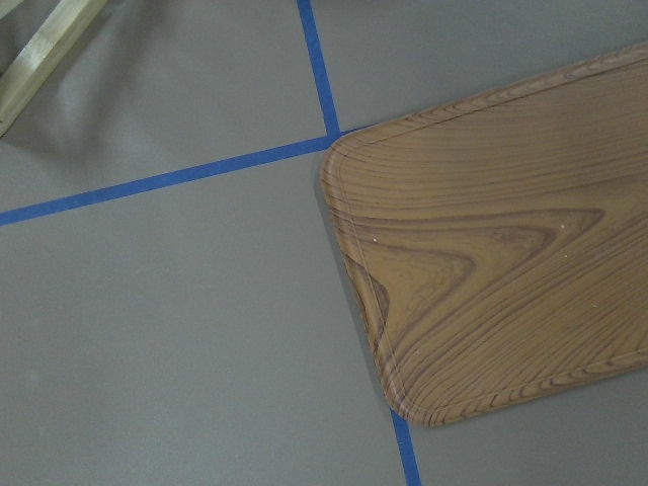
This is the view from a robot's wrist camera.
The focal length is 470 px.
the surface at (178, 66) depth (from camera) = 14.3 inches.
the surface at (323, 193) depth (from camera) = 13.5 inches.
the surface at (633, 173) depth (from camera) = 13.0 inches.
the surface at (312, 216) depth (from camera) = 13.8 inches.
